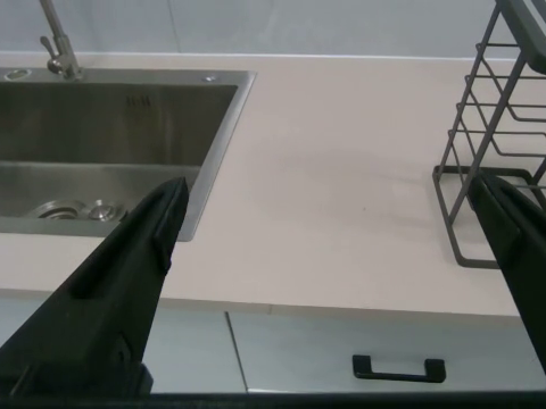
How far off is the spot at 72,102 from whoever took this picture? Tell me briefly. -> It's 696 millimetres away.
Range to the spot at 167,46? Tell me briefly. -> Around 763 millimetres.
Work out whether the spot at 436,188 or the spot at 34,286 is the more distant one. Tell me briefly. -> Farther: the spot at 436,188
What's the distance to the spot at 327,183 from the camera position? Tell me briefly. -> Approximately 440 millimetres.
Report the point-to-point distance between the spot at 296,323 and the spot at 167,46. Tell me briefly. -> 635 millimetres
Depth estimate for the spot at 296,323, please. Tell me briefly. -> The depth is 358 millimetres.
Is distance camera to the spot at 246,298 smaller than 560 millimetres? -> yep
